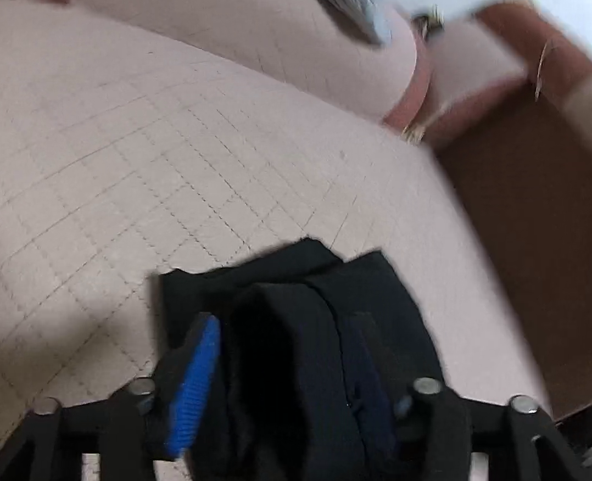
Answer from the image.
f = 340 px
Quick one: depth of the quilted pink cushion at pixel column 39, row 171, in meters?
0.197

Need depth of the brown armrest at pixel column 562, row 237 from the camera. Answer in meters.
0.569

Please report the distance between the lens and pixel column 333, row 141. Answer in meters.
0.504

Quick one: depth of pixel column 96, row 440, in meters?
0.061

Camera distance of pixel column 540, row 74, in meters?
0.659

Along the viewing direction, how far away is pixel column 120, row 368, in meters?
0.173

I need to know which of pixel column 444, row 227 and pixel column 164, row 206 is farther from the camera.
pixel column 444, row 227

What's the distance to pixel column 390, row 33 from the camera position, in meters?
0.556

